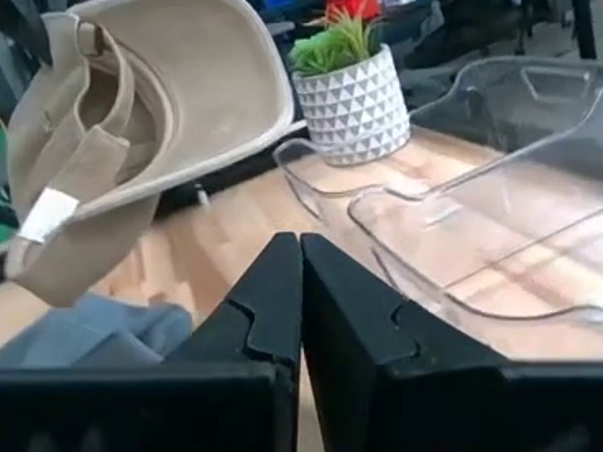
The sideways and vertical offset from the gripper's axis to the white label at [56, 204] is 12.6 cm left and 7.3 cm down.
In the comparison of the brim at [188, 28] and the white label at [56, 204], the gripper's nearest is the white label.
